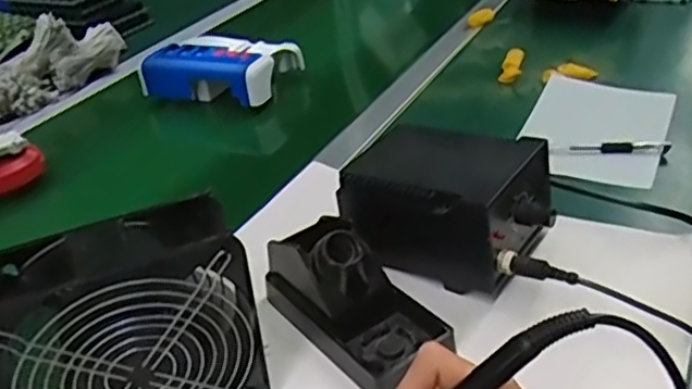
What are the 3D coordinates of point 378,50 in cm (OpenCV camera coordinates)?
(9.6, -43.0, 207.9)

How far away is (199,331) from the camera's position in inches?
16.14

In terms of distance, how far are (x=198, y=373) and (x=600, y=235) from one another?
35.1cm

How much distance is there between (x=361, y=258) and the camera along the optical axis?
50.4cm

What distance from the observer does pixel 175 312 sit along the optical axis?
39.5 centimetres

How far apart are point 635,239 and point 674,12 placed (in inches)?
23.30

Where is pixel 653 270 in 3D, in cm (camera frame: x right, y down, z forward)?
(24.7, 6.1, 56.0)

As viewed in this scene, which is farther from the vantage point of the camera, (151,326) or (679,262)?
(679,262)

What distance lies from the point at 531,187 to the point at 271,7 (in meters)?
1.093

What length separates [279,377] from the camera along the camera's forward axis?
0.489 metres

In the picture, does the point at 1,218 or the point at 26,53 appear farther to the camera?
the point at 26,53

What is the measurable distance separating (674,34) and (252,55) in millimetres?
623

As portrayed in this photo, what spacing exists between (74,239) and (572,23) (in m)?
0.840

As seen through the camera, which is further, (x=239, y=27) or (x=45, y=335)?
(x=239, y=27)

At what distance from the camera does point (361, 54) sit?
203.0cm

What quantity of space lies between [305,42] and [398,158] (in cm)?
105.4

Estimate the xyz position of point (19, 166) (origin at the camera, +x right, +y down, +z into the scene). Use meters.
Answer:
(-0.349, -0.030, 0.745)

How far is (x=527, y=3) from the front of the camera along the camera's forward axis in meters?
1.033

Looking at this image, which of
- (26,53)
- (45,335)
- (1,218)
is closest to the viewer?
(45,335)

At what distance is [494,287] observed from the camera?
53.3 centimetres

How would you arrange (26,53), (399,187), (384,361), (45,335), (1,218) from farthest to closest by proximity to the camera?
(26,53) > (1,218) > (399,187) > (384,361) > (45,335)

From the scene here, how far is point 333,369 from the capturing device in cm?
49.1

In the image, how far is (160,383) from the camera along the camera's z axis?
0.414m
